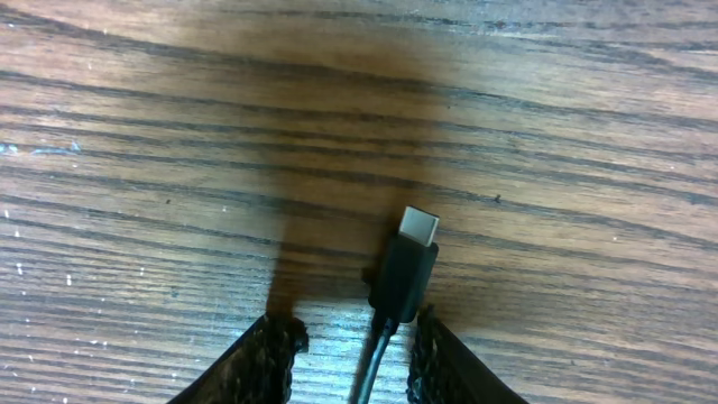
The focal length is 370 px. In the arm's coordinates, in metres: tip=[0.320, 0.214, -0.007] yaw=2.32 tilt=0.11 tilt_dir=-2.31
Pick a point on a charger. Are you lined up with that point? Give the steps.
Charger: at (401, 279)
Where the gripper would land: (355, 326)
Offset right in the picture ≈ 0.011 m
Offset up in the picture ≈ 0.019 m
Picture right, in the arm's axes = (cos(yaw), sin(yaw)) = (cos(2.32), sin(2.32)) = (-0.681, 0.732)
Picture up, in the arm's axes = (-sin(yaw), cos(yaw)) = (-0.732, -0.681)
Move = offset right × picture right + offset up × picture up = 0.011 × (-0.681, 0.732) + 0.019 × (-0.732, -0.681) = (-0.021, -0.005) m
Target = tip + move = (0.320, 0.214) + (-0.021, -0.005) = (0.299, 0.209) m
Distance to move = √((-0.021)² + (-0.005)²) = 0.022 m
Lined up (within 0.02 m)? 0.022 ≥ 0.02, so no
